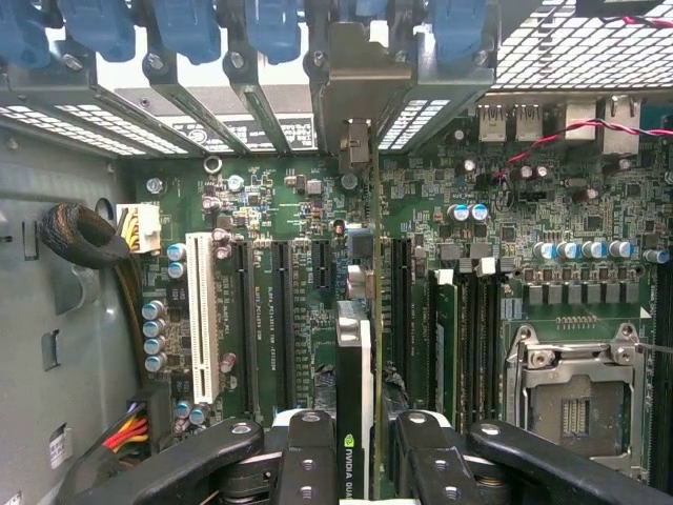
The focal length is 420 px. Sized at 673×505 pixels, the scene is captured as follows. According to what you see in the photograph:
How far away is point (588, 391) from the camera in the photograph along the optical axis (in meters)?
0.22

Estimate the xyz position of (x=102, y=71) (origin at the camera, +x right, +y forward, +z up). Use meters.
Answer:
(-0.059, 0.103, 0.047)

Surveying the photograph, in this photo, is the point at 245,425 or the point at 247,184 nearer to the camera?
the point at 245,425

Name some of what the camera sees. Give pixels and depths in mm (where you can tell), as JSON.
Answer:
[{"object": "blue slot latches", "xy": [271, 25], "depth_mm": 92}, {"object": "graphics card", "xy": [354, 348]}, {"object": "green motherboard", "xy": [494, 264], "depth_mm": 200}]

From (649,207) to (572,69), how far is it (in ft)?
0.36

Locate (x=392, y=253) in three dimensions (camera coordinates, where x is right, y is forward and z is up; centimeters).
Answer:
(2.9, 21.4, 0.2)

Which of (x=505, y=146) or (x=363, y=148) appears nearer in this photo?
(x=363, y=148)

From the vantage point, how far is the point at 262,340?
0.22 meters

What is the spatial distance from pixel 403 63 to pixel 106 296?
0.564 feet

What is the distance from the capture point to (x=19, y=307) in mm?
143

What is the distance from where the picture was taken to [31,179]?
0.15 metres

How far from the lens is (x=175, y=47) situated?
0.09 m

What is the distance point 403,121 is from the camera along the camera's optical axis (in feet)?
0.48

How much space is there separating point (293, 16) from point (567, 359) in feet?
0.70

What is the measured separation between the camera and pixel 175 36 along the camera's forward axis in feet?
0.30

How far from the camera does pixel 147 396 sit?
0.663 ft

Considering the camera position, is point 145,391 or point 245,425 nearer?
point 245,425

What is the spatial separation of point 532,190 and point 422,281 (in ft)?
0.24
